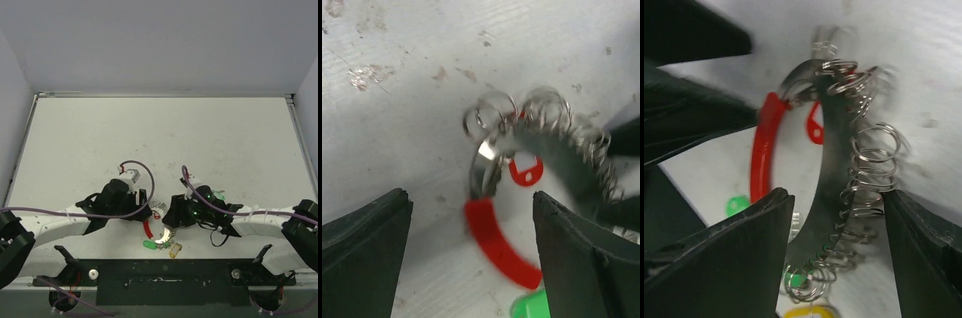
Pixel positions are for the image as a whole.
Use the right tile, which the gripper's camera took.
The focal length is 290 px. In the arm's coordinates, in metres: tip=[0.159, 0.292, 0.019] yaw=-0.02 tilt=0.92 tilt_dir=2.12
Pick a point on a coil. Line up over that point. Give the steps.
Coil: at (870, 159)
Going straight down, the gripper lands at: (846, 190)
Offset right in the picture: about 0.012 m
Offset up in the picture: about 0.017 m
Picture right, in the arm's axes = (cos(yaw), sin(yaw)) = (cos(-0.02), sin(-0.02)) = (1.000, -0.020)
Picture up, in the arm's axes = (-sin(yaw), cos(yaw)) = (0.020, 1.000)
Move = offset right * picture right + offset up * picture up = 0.012 * (1.000, -0.020) + 0.017 * (0.020, 1.000) = (0.012, 0.017) m
Target = tip + move = (0.159, 0.292) + (0.012, 0.017) = (0.171, 0.309) m
Distance to move = sqrt(0.012^2 + 0.017^2) = 0.021 m
Lined up before the move (within 0.02 m)? 0.021 >= 0.02, so no
